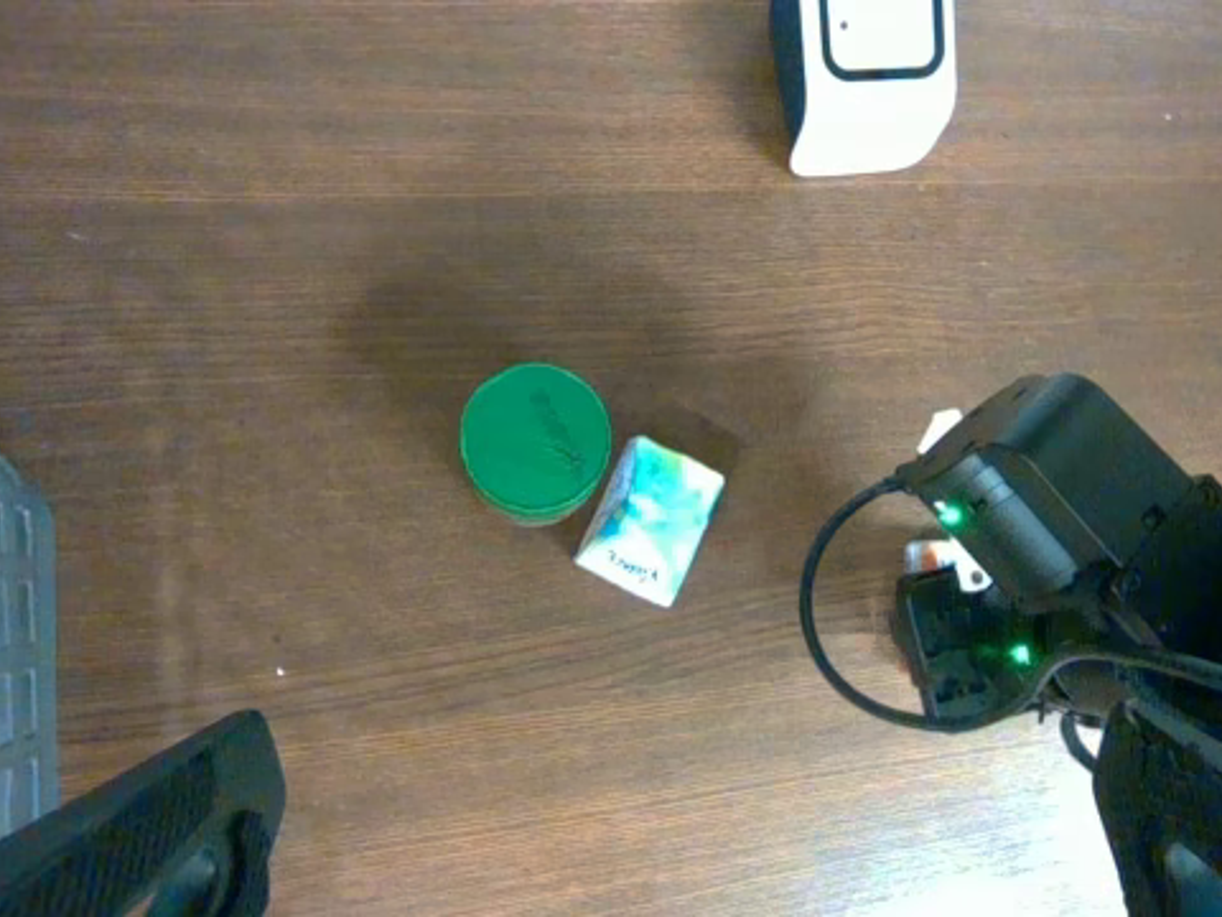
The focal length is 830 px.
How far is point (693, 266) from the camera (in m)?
0.478
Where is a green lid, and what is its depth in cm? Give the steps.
Position in the image: (535, 431)
Edges: (481, 387), (589, 495)
Size in pixels = √((589 − 481)² + (495 − 387)²) = 153 px
Actual size ≈ 6.6 cm
Depth = focal length × actual size ÷ size in pixels = 830 × 6.6 ÷ 153 = 35.8 cm
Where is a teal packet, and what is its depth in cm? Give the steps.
Position in the image: (650, 523)
Edges: (621, 587), (680, 455)
Size in pixels = √((680 − 621)² + (587 − 455)²) = 145 px
Actual size ≈ 7.3 cm
Depth = focal length × actual size ÷ size in pixels = 830 × 7.3 ÷ 145 = 41.8 cm
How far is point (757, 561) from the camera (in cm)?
45.9
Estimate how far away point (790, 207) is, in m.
0.497
